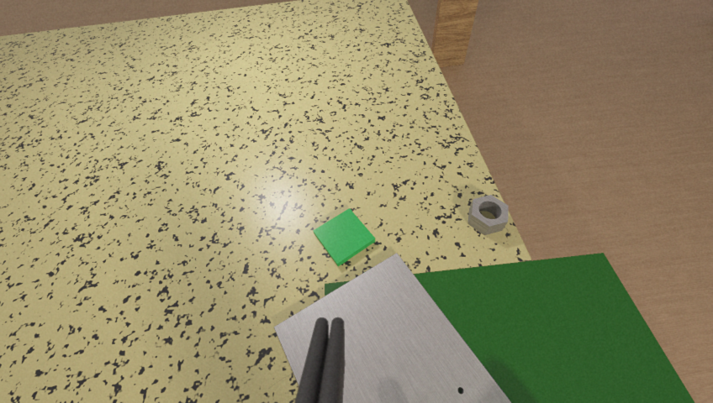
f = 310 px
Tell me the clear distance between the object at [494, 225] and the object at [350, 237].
111 mm.

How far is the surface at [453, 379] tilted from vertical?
90 degrees.

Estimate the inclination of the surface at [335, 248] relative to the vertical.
90 degrees.

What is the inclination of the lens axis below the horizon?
54 degrees.

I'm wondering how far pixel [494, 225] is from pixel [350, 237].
161 mm.

